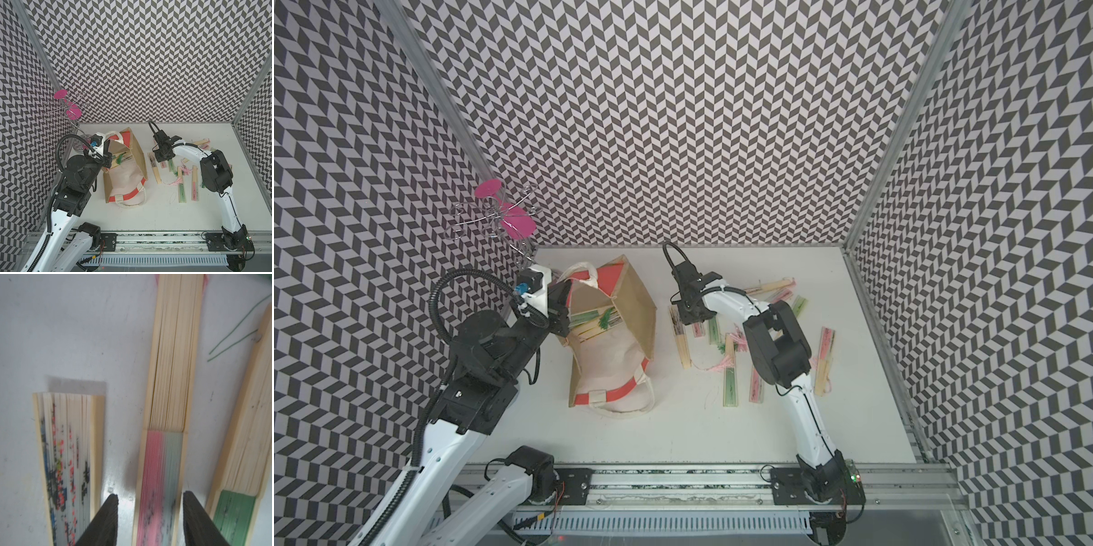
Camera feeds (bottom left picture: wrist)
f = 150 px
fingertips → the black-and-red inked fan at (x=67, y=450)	5.0 cm
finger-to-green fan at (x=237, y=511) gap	6.6 cm
